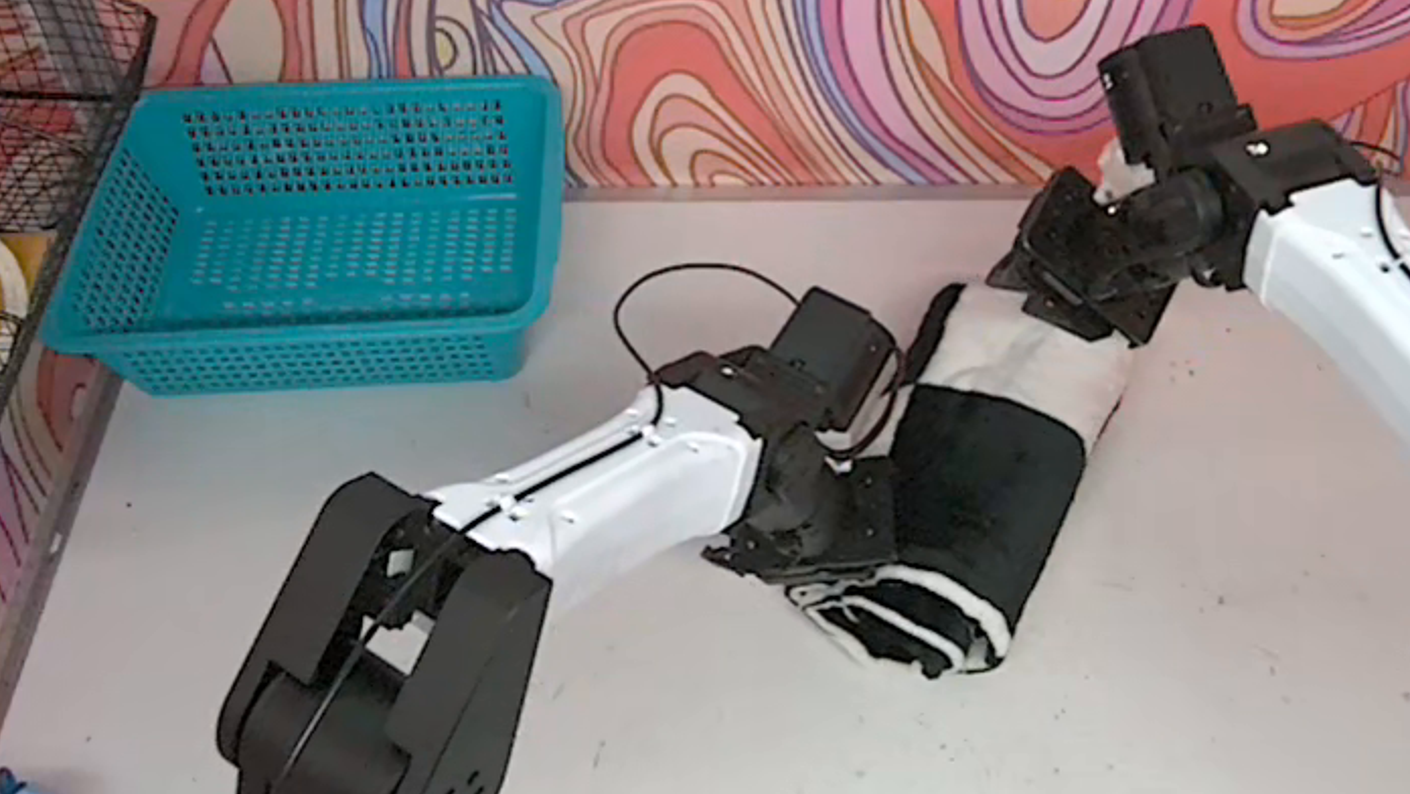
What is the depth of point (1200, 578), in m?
1.00
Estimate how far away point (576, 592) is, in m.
0.59
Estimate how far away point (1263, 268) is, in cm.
69.1
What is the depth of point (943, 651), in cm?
90.9
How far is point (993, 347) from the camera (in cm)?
102.9
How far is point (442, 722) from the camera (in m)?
0.52
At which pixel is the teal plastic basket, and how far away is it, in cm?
(402, 250), 119.4 cm
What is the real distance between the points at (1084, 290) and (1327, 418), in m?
0.34
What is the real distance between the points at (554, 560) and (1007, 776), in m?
0.45
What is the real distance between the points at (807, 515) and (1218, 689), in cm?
33.5
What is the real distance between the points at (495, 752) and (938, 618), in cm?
41.0
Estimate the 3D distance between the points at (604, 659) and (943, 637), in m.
0.22
